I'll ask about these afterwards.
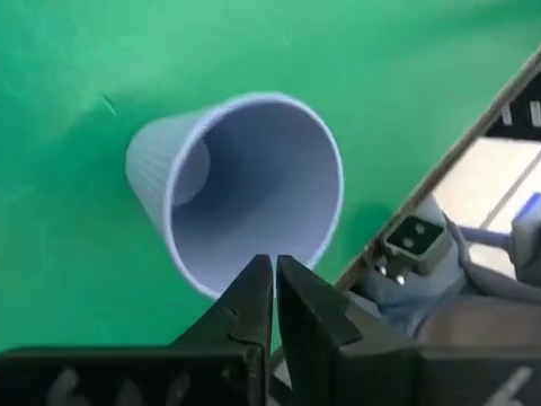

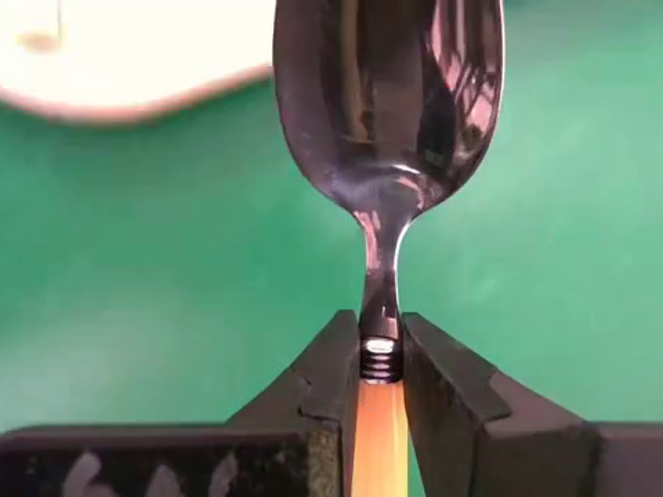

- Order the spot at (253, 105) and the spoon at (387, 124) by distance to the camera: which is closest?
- The spoon at (387, 124)
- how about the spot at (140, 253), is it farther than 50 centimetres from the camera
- No
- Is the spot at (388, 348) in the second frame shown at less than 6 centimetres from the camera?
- No
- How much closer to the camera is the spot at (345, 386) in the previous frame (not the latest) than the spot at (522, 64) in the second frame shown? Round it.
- 21 centimetres
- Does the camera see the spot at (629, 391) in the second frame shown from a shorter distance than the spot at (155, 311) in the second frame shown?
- No
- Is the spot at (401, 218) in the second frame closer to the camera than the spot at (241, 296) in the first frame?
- No
